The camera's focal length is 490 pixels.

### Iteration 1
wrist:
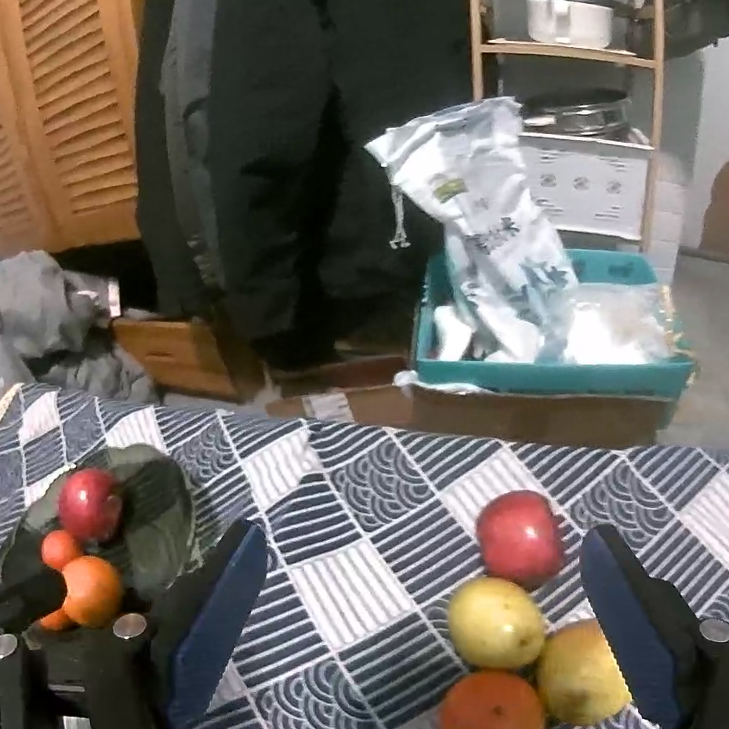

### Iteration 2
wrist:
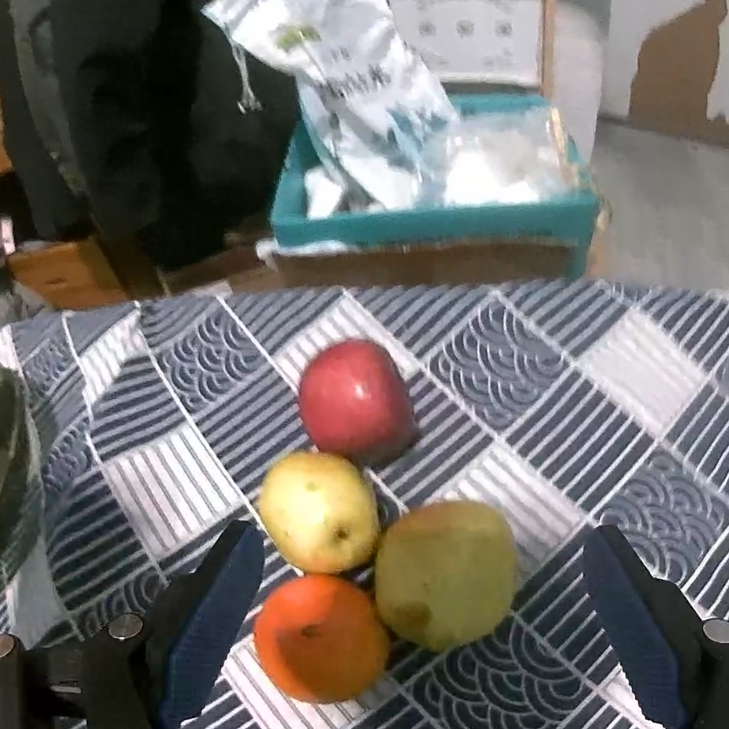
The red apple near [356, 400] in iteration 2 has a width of 6.1 cm.
